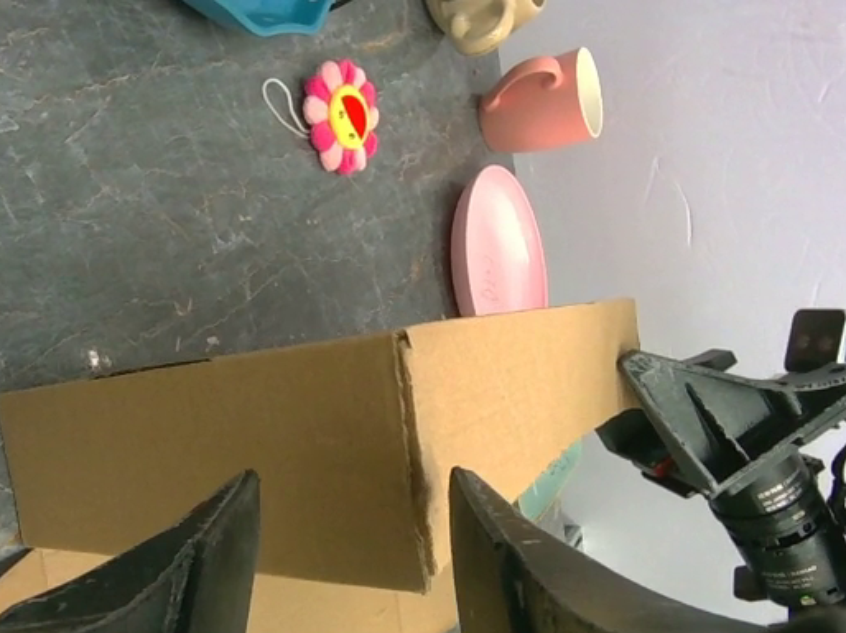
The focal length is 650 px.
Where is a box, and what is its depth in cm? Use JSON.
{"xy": [356, 426], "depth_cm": 15.5}
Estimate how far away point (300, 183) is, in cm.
40.5
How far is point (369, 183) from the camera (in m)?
0.470
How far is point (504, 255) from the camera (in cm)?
64.6
